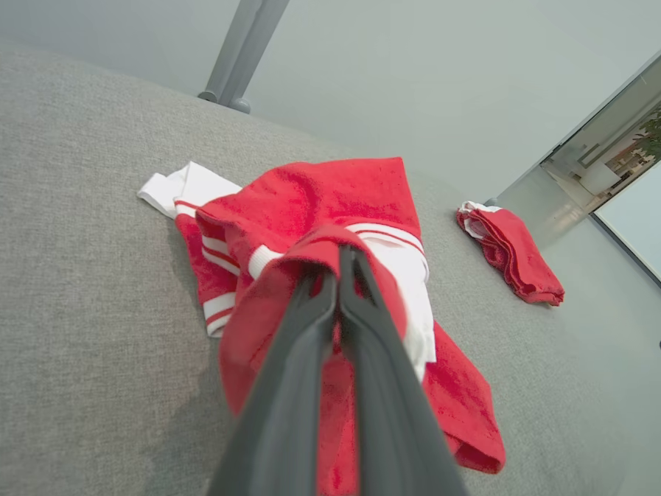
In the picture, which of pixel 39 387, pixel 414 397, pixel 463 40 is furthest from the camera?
pixel 463 40

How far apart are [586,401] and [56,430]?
0.502m

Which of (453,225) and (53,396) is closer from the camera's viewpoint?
(53,396)

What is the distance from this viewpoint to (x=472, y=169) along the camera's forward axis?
43.61 inches

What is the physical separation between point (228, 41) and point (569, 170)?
4744mm

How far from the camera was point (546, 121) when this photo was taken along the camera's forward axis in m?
1.029

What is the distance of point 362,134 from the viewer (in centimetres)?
86.0

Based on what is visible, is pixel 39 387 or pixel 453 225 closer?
pixel 39 387

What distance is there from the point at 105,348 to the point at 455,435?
19.5cm

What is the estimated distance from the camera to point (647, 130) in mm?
3656

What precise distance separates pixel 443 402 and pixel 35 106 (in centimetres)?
33.3

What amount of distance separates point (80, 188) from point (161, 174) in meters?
0.055

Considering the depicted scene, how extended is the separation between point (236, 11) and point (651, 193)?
432.2 centimetres

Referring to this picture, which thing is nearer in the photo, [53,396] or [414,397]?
[414,397]

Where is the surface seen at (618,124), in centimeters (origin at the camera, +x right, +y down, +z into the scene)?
(319.2, -136.3, 386.4)

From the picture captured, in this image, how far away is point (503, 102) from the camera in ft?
3.010

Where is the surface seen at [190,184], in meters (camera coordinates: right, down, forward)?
(-0.094, -0.043, 0.236)

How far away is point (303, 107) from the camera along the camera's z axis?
748 millimetres

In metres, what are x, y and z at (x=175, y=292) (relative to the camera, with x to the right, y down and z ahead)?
(-0.086, 0.025, 0.198)

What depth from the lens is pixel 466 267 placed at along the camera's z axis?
17.00 inches

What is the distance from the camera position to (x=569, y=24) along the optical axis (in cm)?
79.3

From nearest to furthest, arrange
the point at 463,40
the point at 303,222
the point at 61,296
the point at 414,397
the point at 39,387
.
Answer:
1. the point at 414,397
2. the point at 39,387
3. the point at 61,296
4. the point at 303,222
5. the point at 463,40

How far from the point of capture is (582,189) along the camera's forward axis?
13.390ft
